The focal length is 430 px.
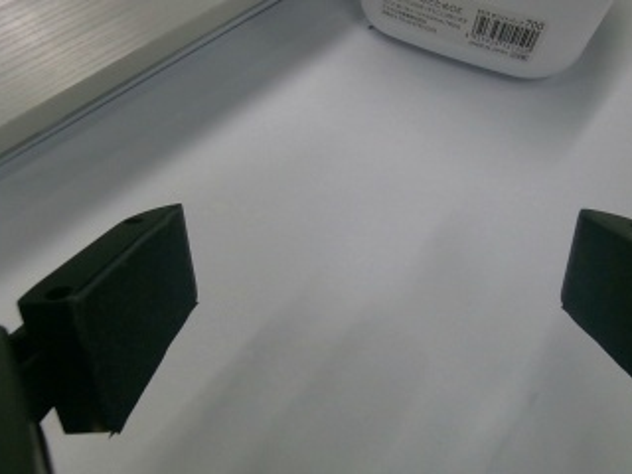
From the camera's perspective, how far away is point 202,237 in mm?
152

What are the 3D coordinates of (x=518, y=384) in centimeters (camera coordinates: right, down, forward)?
(6.0, 4.4, 12.2)

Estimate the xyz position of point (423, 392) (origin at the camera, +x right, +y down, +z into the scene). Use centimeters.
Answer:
(3.1, 4.5, 12.2)

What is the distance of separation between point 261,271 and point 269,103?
0.079 metres

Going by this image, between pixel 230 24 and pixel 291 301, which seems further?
pixel 230 24

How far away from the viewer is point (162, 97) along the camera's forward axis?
0.188 m

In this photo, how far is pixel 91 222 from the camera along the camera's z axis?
15.8 centimetres

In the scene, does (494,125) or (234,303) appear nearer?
(234,303)

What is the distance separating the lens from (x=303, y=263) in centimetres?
14.6

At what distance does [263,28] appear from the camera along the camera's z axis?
0.209 metres

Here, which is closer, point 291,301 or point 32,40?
point 291,301

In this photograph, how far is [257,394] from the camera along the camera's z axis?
0.410 feet

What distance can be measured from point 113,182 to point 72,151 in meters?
0.025

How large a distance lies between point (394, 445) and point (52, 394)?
0.085m

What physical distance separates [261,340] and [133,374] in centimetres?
5.9

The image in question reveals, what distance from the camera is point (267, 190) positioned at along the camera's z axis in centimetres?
16.2

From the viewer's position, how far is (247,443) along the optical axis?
11.9cm

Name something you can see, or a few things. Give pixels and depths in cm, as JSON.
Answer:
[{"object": "white square container", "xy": [492, 30], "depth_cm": 17.2}]
